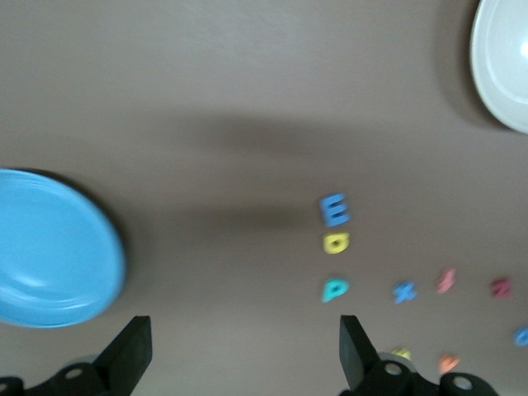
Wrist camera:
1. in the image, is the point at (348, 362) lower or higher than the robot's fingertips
lower
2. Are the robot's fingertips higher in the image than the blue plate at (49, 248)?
no
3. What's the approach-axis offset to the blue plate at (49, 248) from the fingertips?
8.0 in
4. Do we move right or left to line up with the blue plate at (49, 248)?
left
